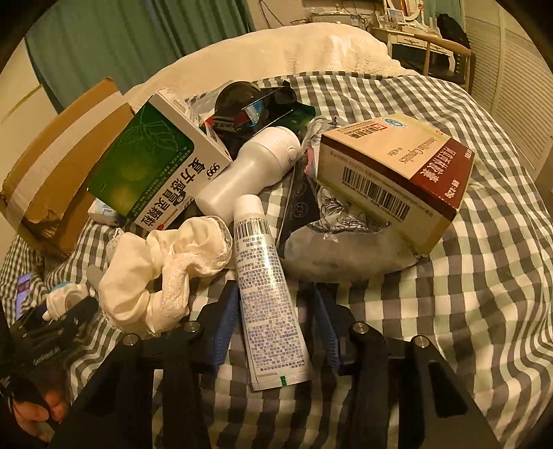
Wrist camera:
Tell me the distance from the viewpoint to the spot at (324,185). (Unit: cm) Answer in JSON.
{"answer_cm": 10.7}
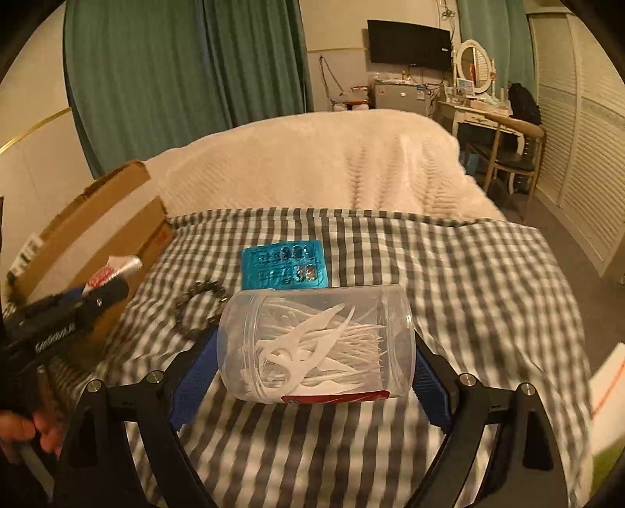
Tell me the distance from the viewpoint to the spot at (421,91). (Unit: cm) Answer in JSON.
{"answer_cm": 131.3}
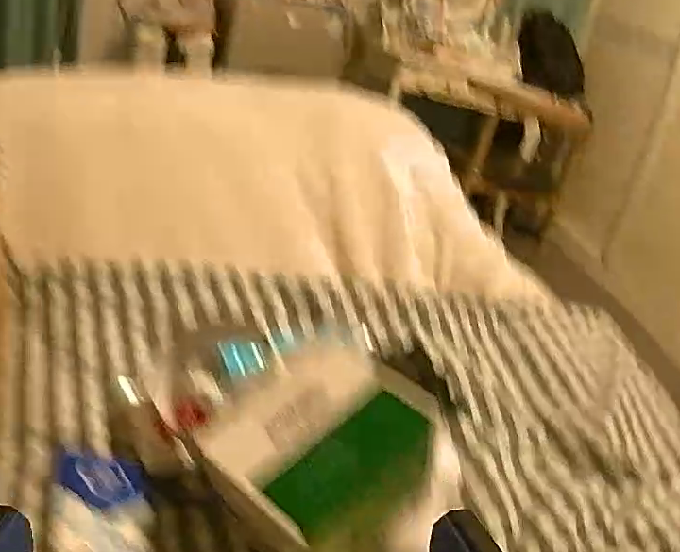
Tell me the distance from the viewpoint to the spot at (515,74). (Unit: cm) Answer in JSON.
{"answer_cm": 238.8}
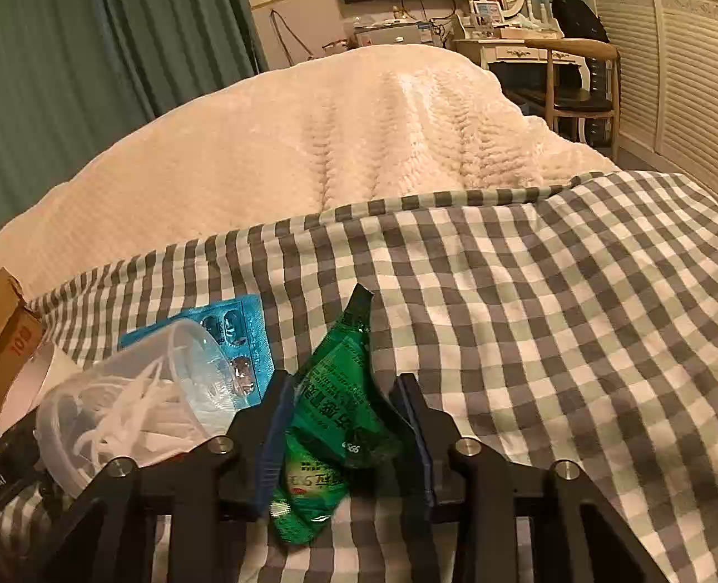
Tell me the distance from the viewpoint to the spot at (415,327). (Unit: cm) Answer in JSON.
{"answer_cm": 14.0}
